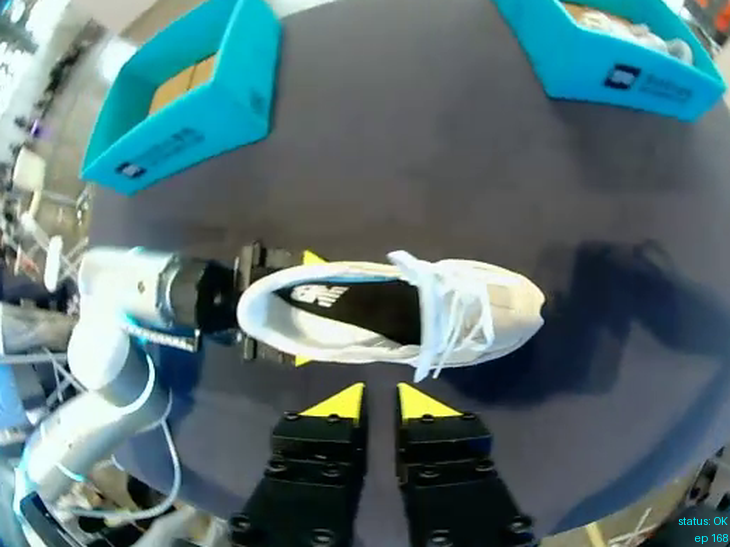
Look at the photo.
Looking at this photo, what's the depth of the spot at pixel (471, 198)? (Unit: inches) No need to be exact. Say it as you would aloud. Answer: thirteen inches
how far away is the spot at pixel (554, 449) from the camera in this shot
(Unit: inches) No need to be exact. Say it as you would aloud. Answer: ten inches
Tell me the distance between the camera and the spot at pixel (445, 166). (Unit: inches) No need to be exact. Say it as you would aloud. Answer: thirteen inches
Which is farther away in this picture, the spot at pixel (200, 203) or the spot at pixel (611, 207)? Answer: the spot at pixel (200, 203)
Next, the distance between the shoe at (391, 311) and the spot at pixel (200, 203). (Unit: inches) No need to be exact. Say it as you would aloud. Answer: fourteen inches
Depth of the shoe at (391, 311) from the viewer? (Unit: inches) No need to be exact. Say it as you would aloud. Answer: eleven inches
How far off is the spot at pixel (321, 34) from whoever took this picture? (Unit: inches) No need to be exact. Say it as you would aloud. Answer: fifteen inches
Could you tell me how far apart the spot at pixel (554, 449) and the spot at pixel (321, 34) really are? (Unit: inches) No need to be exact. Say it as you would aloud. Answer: twenty-nine inches
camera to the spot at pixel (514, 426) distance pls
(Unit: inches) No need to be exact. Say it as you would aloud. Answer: eleven inches
